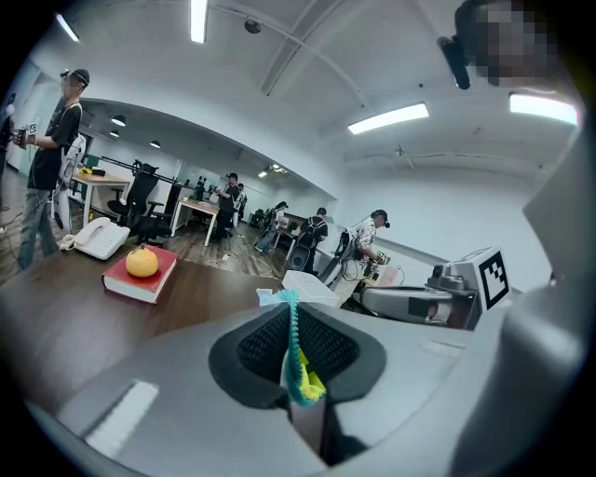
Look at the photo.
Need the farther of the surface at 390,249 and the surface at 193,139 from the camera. surface at 193,139
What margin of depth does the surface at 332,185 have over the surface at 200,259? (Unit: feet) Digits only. 4.9
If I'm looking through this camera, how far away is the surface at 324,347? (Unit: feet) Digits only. 0.2
